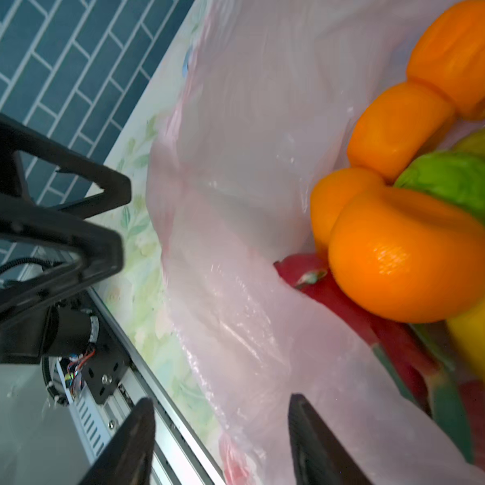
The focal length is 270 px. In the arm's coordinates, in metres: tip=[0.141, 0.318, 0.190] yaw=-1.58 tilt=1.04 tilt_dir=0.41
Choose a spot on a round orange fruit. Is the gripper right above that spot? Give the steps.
Round orange fruit: at (411, 249)
Going straight down, the gripper lands at: (270, 405)
Gap right in the picture ≈ 0.072 m
Gap up in the picture ≈ 0.061 m
Picture right, in the arm's axes = (cos(yaw), sin(yaw)) = (cos(-1.58), sin(-1.58)) = (-0.009, -1.000)
Picture up, in the arm's axes = (-sin(yaw), cos(yaw)) = (1.000, -0.009)
Move = gap right × picture right + gap up × picture up = 0.072 × (-0.009, -1.000) + 0.061 × (1.000, -0.009) = (0.060, -0.073) m
Target = tip + move = (0.141, 0.318) + (0.060, -0.073) = (0.201, 0.245) m
Length of the move = √(0.060² + (-0.073)²) = 0.094 m
Lined up (within 0.02 m)? 0.094 ≥ 0.02, so no
